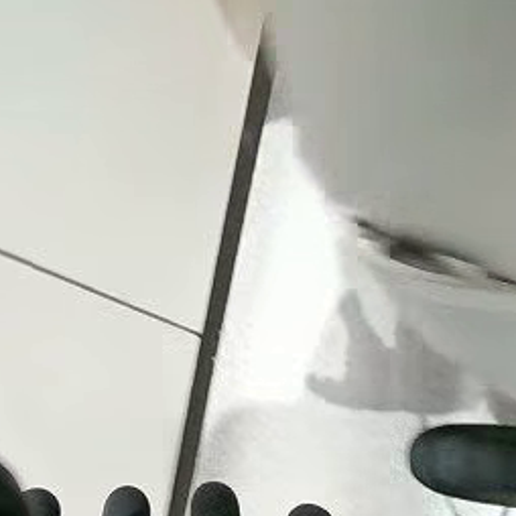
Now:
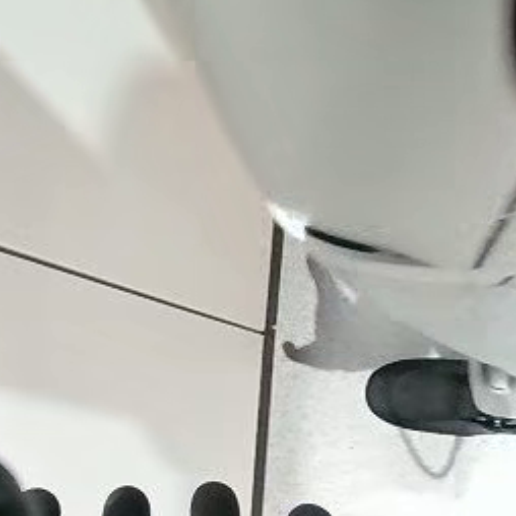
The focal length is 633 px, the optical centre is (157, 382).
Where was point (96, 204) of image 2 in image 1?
[29, 187]
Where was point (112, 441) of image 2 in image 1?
[28, 418]
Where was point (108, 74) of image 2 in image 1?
[53, 68]
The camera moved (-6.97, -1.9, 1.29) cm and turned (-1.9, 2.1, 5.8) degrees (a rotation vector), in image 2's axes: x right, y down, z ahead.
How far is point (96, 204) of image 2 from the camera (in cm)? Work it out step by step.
In image 1: (29, 187)
Lens distortion: small
Corrected for the turn = (29, 187) rotated by (1.9, -2.1, -5.8) degrees = (-17, 177)
Shift in x = -17 − 96 = -113 px
Pixels from centre = -17 − 157 = -174 px
Depth = (focal length × move right − pixels from centre × move ahead) ÷ shift = (633 × (-6.97) − (-174) × 1.29) ÷ (-113) = (-4412.01 − (-224.46)) ÷ (-113) = -4187.55 ÷ (-113) = 37.1 cm
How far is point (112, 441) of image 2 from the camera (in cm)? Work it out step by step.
In image 1: (28, 418)
Lens distortion: small
Corrected for the turn = (28, 418) rotated by (1.9, -2.1, -5.8) degrees = (7, 411)
Shift in x = 7 − 112 = -105 px
Pixels from centre = 7 − 157 = -150 px
Depth = (focal length × move right − pixels from centre × move ahead) ÷ shift = (633 × (-6.97) − (-150) × 1.29) ÷ (-105) = (-4412.01 − (-193.5)) ÷ (-105) = -4218.51 ÷ (-105) = 40.2 cm
